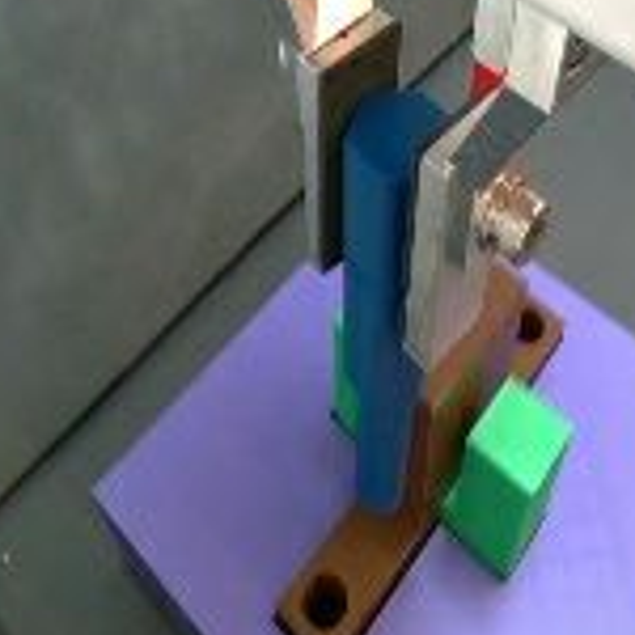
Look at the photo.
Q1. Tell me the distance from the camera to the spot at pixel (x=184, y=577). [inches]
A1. Close to 11.3 inches.

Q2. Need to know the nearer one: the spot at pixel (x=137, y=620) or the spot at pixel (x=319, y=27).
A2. It looks like the spot at pixel (x=319, y=27) is nearer.

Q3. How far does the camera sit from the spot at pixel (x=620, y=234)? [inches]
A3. Roughly 17.7 inches.

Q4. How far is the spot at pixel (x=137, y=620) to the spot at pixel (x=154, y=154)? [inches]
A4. The distance is about 8.4 inches.

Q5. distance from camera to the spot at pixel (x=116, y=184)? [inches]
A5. The camera is 16.4 inches from the spot at pixel (x=116, y=184).

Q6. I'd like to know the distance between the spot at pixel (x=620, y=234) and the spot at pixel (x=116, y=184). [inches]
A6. About 13.0 inches apart.

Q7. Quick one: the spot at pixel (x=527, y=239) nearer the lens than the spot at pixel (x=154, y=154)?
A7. yes

